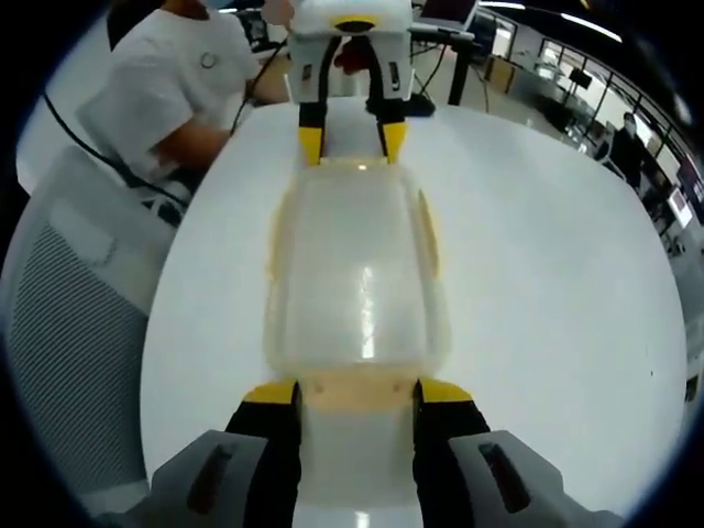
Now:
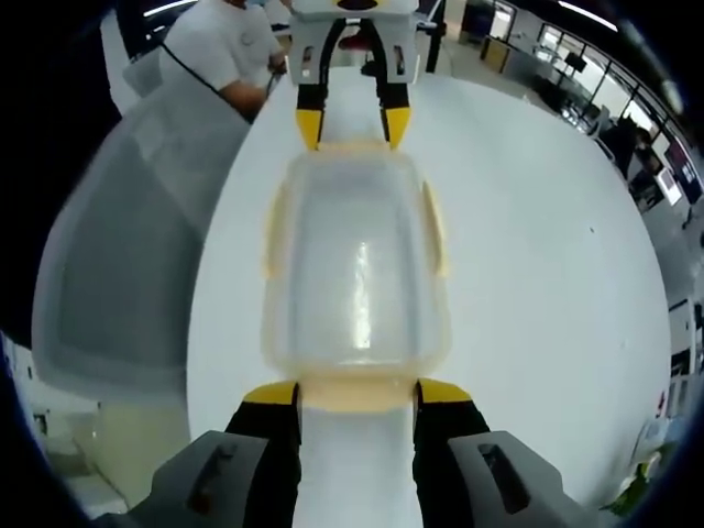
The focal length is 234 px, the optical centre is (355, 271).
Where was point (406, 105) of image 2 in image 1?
moved
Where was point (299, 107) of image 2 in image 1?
moved
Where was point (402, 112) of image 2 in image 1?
moved
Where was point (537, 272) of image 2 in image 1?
[582, 484]
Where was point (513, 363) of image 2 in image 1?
out of view
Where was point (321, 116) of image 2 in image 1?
moved
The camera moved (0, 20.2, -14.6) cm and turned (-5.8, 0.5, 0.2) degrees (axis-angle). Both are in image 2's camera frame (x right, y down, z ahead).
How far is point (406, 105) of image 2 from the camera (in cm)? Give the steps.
Same point in image 1: it moved, so can't triangulate
Estimated depth: about 15.2 cm
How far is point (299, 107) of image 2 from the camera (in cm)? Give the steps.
Same point in image 1: it moved, so can't triangulate
Estimated depth: about 15.1 cm
